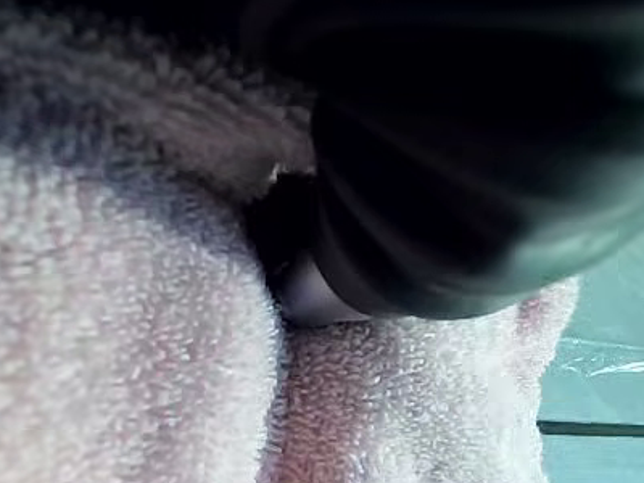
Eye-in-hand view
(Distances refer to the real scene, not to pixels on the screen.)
Between point (84, 435) and point (620, 321), how far is it? Round it.
Answer:
approx. 24 centimeters
Next: point (585, 435) or point (565, 247), which is closer to the camera?
Answer:
point (565, 247)
farther from camera: point (614, 203) than point (619, 350)? (yes/no)
Answer:
no
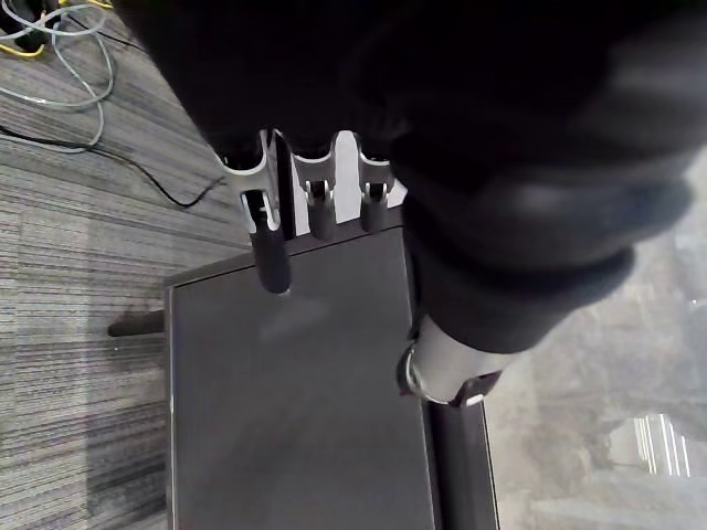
Between point (276, 447) and point (325, 223), how far is it? Round it.
Answer:
approx. 24 centimeters
Next: point (403, 260) or point (434, 348), which is closer to the camera?
Answer:
point (434, 348)
farther from camera: point (276, 447) than point (325, 223)? (yes/no)
Answer:
yes
